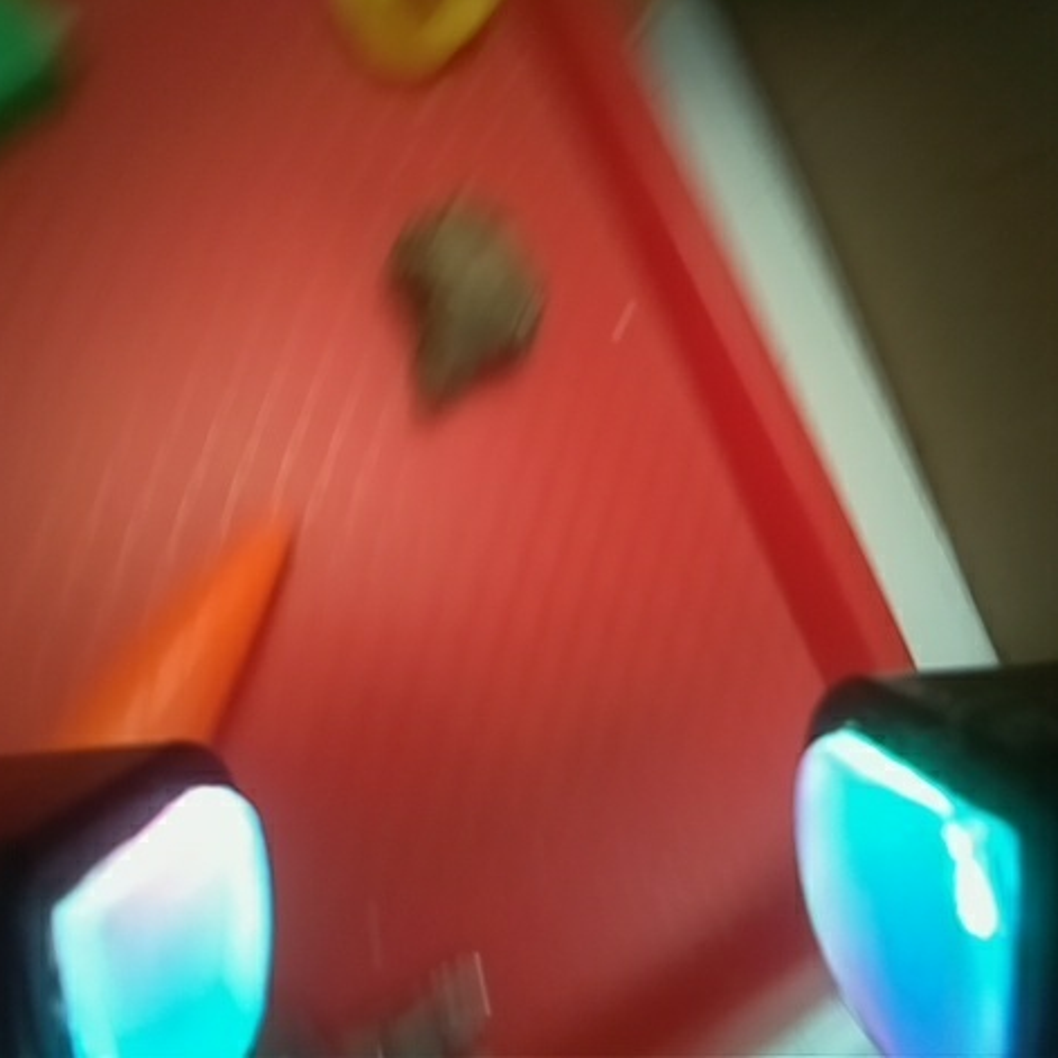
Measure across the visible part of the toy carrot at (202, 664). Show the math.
True size ≈ 2.1 cm
Edge pixels: (155, 619), (230, 690)
Size in pixels = √((230 - 155)² + (690 - 619)²) = 103 px
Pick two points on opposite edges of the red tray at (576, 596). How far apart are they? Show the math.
True size ≈ 21.3 cm
Edge pixels: (382, 86), (382, 1005)
Size in pixels = 1005 - 86 = 919 px
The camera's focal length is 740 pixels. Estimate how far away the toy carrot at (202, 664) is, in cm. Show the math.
Distance from the camera = focal length · true size / size in pixels = 740 · 2.1 / 103 = 15.1 cm
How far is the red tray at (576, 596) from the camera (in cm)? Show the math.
Distance from the camera = focal length · true size / size in pixels = 740 · 21.3 / 919 = 17.2 cm
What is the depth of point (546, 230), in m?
0.183
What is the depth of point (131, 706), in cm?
14.0
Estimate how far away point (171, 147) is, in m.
0.162
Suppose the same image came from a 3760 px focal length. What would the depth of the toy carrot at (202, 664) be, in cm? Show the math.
Distance from the camera = focal length · true size / size in pixels = 3760 · 2.1 / 103 = 76.7 cm
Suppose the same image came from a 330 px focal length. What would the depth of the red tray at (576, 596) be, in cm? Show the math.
Distance from the camera = focal length · true size / size in pixels = 330 · 21.3 / 919 = 7.6 cm
